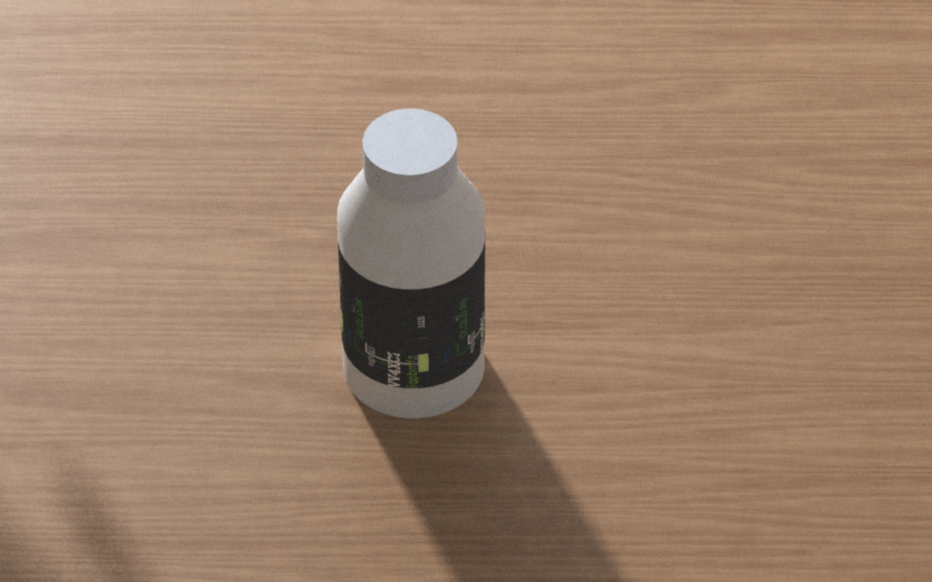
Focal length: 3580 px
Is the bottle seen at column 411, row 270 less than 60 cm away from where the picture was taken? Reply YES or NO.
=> NO.
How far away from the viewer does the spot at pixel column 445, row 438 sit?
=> I'd say 118.9 cm.
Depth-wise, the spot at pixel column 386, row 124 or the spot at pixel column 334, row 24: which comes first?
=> That would be the spot at pixel column 386, row 124.
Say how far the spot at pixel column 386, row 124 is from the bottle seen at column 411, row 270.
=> It comes to 4.7 cm.
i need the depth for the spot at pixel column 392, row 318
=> Somewhere near 116.0 cm.
